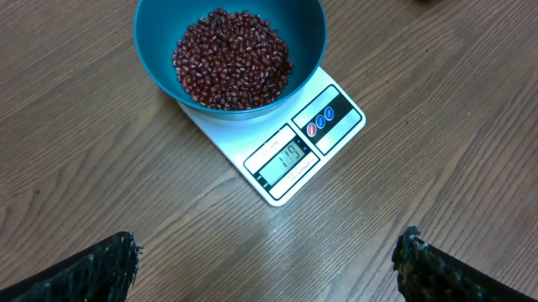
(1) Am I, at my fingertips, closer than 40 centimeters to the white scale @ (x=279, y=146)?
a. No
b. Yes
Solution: b.
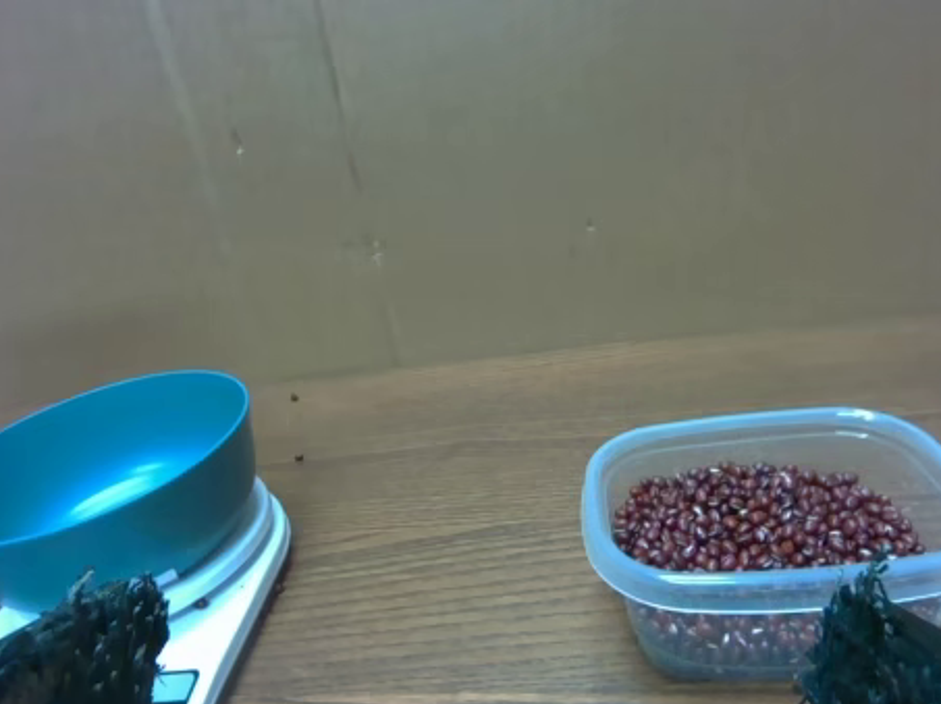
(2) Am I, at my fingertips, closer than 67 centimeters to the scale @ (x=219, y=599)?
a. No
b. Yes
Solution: b.
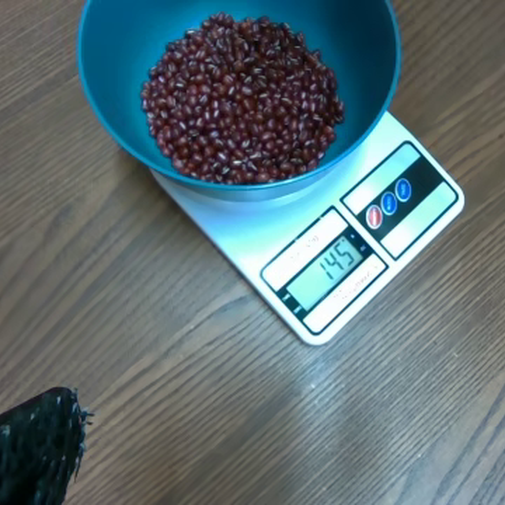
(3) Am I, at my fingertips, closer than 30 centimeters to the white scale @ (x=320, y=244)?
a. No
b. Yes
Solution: b.
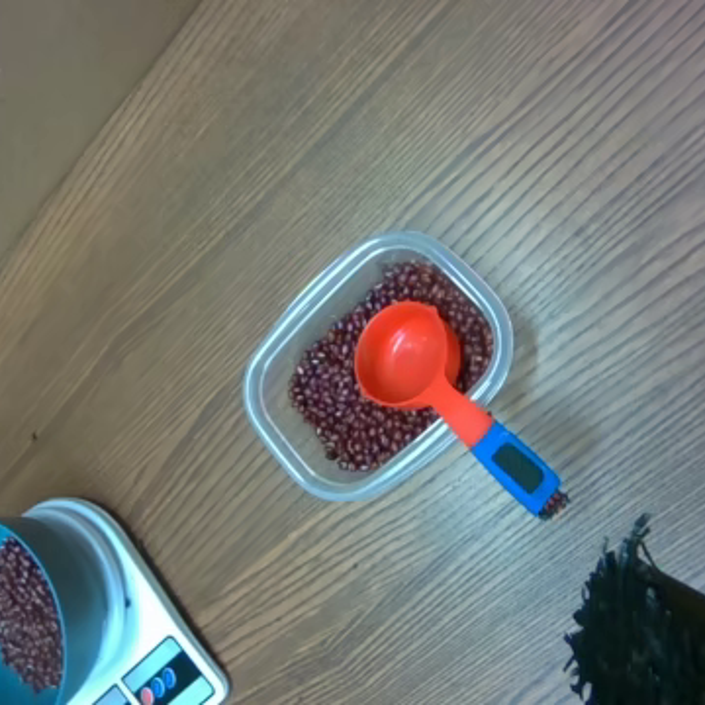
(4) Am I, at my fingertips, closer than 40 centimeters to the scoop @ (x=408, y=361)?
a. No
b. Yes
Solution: b.
